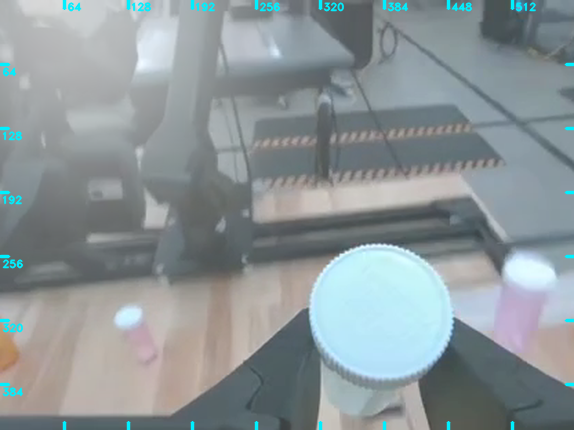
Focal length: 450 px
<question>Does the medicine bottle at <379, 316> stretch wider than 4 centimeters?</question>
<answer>No.</answer>
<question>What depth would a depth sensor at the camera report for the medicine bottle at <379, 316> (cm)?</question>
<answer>8.4 centimeters.</answer>
